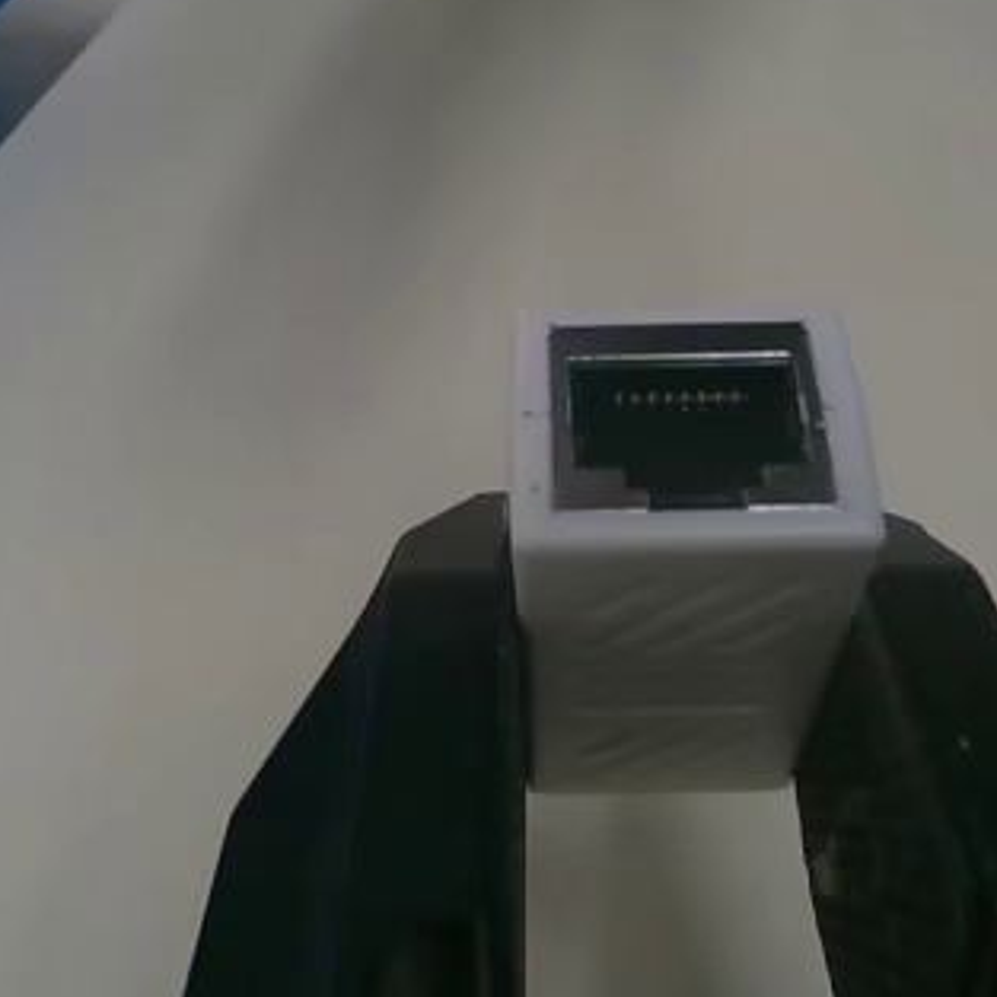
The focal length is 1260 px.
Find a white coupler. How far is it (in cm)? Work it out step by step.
Pixel: (695, 530)
Endpoints: (514, 555), (877, 551)
Apparent size = sqrt((877 - 514)**2 + (555 - 551)**2) = 363 px
Real size ~ 2.1 cm
Distance from the camera = focal length * real size / apparent size = 1260 * 2.1 / 363 = 7.3 cm
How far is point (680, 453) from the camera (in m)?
0.07
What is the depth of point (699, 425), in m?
0.08
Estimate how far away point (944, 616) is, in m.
0.07
